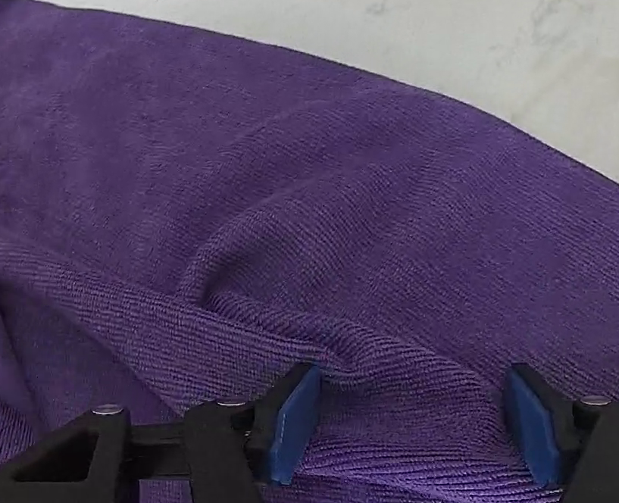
Of pixel 570,126 and the towel at 289,218, which lies nearer to the camera? the towel at 289,218
depth check: pixel 257,222 vs pixel 422,15, which is farther pixel 422,15
From where this photo was taken, how far away is pixel 120,295? 6.7 in
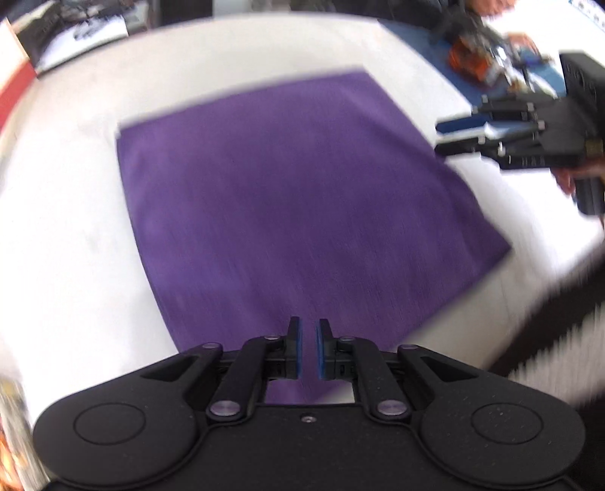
Of pixel 214,108 and pixel 151,291, which lies nearer to the camera? pixel 151,291
depth check: pixel 366,397 vs the flat towel at 302,196, which is farther the flat towel at 302,196
From where this photo was taken, how far away is pixel 473,215? 10.7 in
